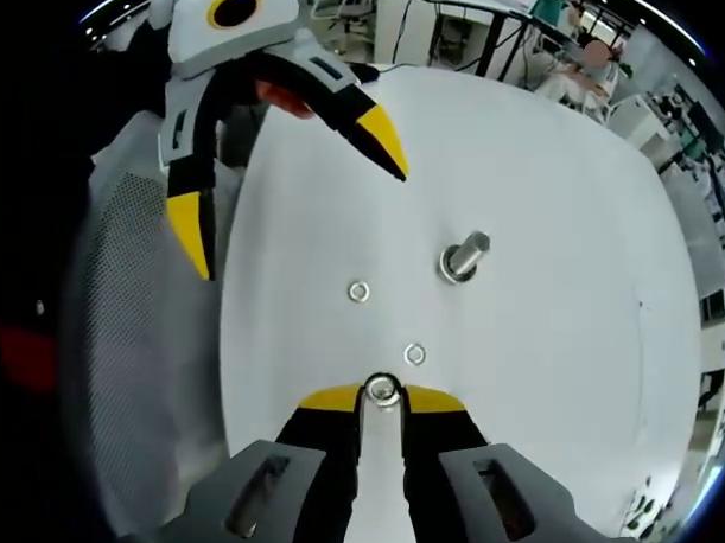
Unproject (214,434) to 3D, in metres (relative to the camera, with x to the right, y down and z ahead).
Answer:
(-0.158, 0.170, 0.189)

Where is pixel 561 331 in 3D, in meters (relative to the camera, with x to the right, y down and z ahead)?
(0.220, 0.065, 0.209)

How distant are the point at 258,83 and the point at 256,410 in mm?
275

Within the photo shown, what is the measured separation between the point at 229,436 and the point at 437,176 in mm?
357

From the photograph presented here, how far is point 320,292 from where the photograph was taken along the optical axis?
0.23 meters

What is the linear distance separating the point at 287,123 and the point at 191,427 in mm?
388

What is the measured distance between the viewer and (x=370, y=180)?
264 millimetres

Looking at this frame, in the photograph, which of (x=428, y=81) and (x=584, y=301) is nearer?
(x=584, y=301)

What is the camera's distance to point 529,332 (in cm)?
21.0

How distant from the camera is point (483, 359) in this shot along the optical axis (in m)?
0.20

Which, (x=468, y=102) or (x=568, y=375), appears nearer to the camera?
(x=568, y=375)

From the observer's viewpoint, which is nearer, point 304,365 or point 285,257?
point 304,365

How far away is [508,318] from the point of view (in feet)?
0.71

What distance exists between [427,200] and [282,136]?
0.683 feet

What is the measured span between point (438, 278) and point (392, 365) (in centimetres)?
9.1

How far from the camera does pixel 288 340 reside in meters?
0.21

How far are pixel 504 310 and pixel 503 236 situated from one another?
3.22 inches

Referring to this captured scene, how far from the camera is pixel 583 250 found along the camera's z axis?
0.24m

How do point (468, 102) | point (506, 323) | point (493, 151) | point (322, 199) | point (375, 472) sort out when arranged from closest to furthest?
point (375, 472), point (506, 323), point (322, 199), point (493, 151), point (468, 102)

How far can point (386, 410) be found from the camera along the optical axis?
0.19m

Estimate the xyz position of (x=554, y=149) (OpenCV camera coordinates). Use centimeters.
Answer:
(32.1, -20.9, 29.6)

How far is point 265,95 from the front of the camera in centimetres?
15.5

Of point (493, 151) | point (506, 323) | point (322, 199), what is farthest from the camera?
point (493, 151)
